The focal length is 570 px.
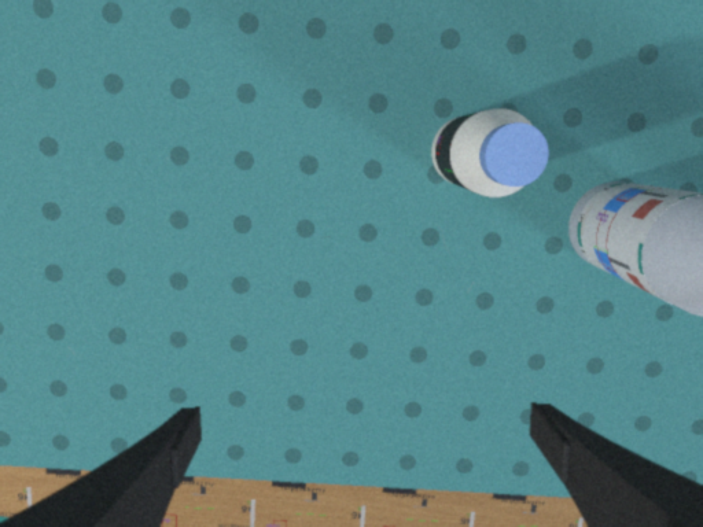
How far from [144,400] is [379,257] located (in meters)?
0.203

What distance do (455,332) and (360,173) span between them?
0.133 m

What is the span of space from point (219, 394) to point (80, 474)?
3.718ft

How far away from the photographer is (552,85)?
0.375 meters

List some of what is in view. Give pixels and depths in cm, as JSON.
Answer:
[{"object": "bottle", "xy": [490, 153], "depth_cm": 27.0}]

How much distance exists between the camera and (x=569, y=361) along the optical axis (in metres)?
0.416

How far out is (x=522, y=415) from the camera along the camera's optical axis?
0.425 m

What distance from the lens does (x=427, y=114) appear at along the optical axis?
37.8 centimetres

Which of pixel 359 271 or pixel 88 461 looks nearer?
pixel 359 271

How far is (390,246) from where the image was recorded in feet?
1.302

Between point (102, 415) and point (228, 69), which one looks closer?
point (228, 69)

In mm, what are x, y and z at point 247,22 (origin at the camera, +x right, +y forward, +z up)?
(-67, 365, 155)

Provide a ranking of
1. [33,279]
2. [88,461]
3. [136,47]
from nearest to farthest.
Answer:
[136,47], [33,279], [88,461]

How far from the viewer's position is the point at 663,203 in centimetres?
30.0

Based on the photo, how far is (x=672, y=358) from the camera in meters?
0.417

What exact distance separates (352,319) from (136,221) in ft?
0.540

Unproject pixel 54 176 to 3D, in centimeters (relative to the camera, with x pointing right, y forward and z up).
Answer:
(-20.1, 38.4, 5.9)

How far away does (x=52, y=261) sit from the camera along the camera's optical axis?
1.300 ft
